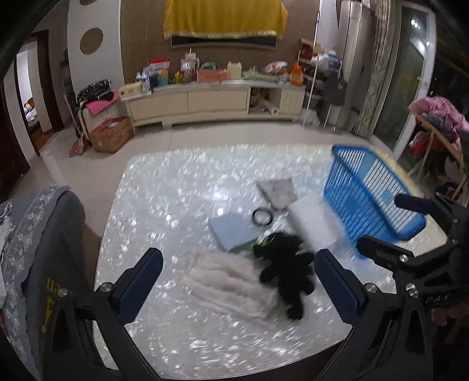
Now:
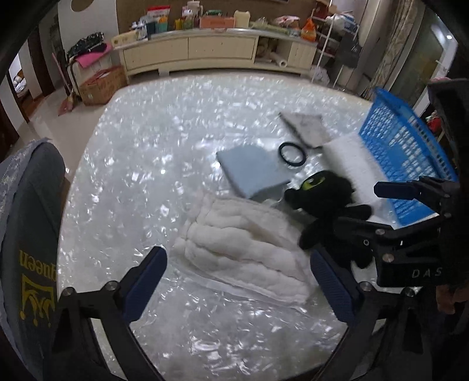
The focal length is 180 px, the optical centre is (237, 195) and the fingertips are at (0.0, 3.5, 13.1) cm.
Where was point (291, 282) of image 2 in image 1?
[254, 303]
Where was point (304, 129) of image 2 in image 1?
[274, 194]
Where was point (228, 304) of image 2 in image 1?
[215, 317]
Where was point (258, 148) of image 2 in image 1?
[238, 215]
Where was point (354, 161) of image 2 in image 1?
[311, 217]
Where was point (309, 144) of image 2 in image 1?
[276, 208]
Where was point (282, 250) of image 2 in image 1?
[248, 283]
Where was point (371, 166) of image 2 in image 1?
[326, 218]
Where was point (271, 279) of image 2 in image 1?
[241, 301]
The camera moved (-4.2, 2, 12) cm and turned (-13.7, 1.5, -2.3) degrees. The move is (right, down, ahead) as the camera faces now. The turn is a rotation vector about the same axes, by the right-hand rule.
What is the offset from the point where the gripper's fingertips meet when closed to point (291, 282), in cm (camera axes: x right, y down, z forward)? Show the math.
In image 1: (254, 303)
Lens distortion: too large to triangulate
Estimated depth: about 16.8 cm
Right of the camera: about 5.7 cm
Down from the camera: about 9.2 cm
Offset = (right, down, depth) - fingertips = (5.7, 9.2, 16.8) - (0.0, 3.5, 13.1) = (5.7, 5.7, 3.7) cm
Between the fingers? no
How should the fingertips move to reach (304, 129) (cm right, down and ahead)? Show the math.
In image 1: (274, 194)
Lens distortion: too large to triangulate
Estimated depth: about 29.3 cm
Right of the camera: about 12.1 cm
Down from the camera: about -12.1 cm
Offset = (right, down, depth) - fingertips = (12.1, -12.1, 29.3) - (0.0, 3.5, 13.1) = (12.1, -15.6, 16.2) cm
Between the fingers? no
